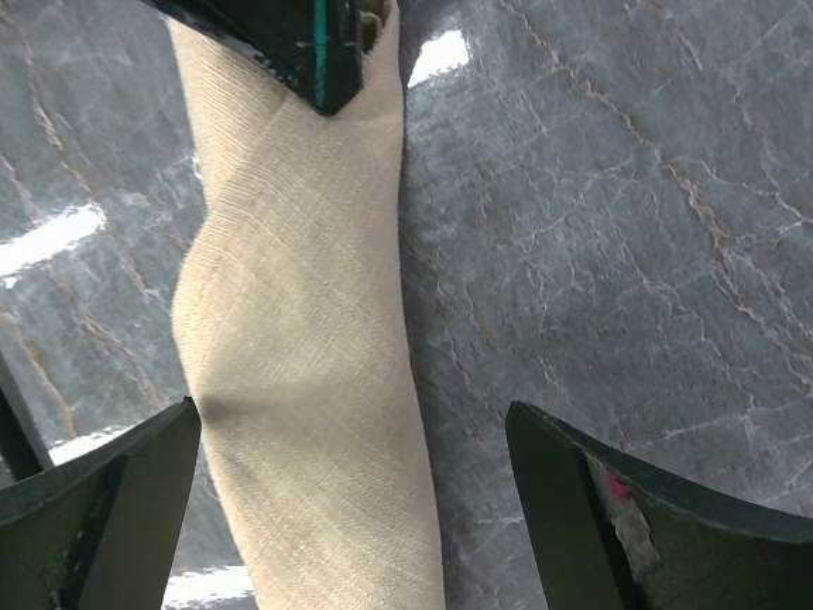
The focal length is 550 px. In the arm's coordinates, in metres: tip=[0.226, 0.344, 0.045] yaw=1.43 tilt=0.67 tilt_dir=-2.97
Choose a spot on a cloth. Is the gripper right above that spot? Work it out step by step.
Cloth: at (291, 328)
Going straight down, the gripper lands at: (351, 417)
Error right in the image: about -0.015 m
Error up in the image: about 0.025 m
Image right, in the arm's axes = (cos(yaw), sin(yaw)) = (cos(1.43), sin(1.43)) = (0.140, 0.990)
Image up, in the arm's axes = (-sin(yaw), cos(yaw)) = (-0.990, 0.140)
Move = error right * image right + error up * image up = -0.015 * (0.140, 0.990) + 0.025 * (-0.990, 0.140) = (-0.027, -0.011) m
New position = tip + move = (0.226, 0.344) + (-0.027, -0.011) = (0.199, 0.333) m
Distance to move = sqrt((-0.027)^2 + (-0.011)^2) = 0.029 m
Lined up (within 0.02 m)? 0.029 >= 0.02, so no
